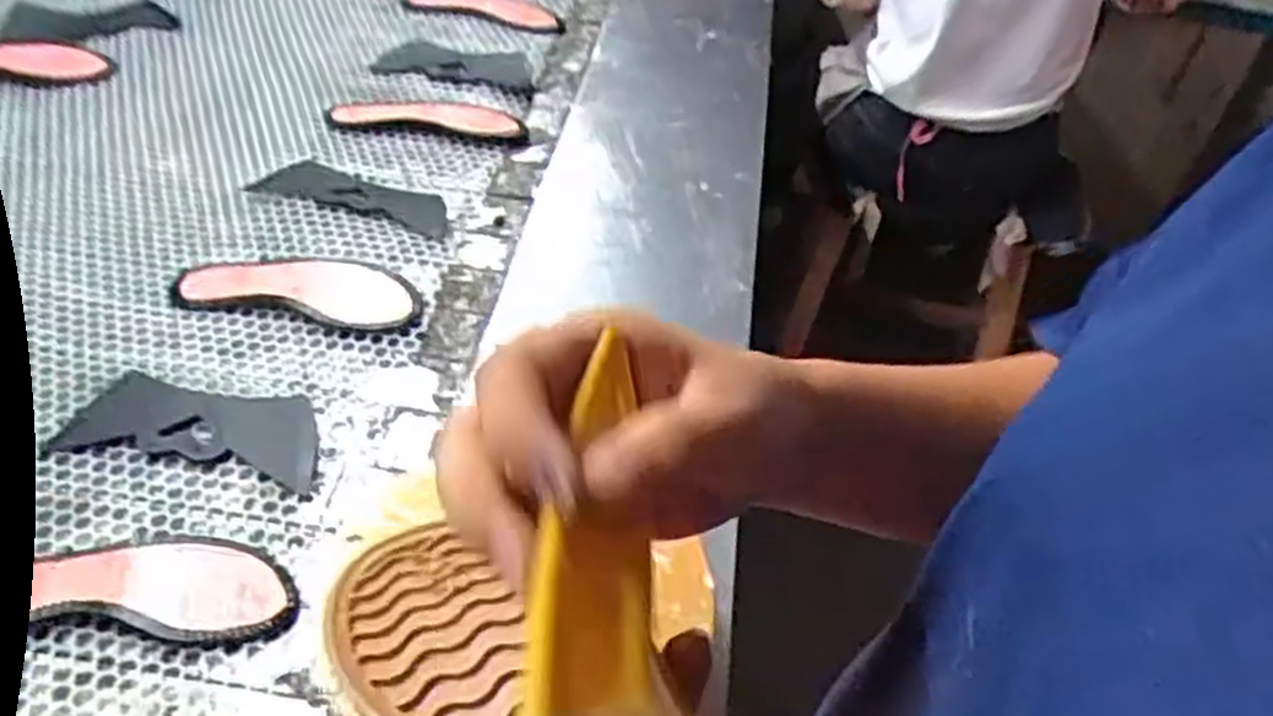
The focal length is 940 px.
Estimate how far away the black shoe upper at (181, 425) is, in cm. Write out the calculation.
Edge pixels: (74, 415), (318, 456)
True size ≈ 20.4 cm
Size in pixels = sqrt((318 - 74)^2 + (456 - 415)^2) = 247 px
Distance from the camera = focal length * true size / size in pixels = 940 * 20.4 / 247 = 77.6 cm
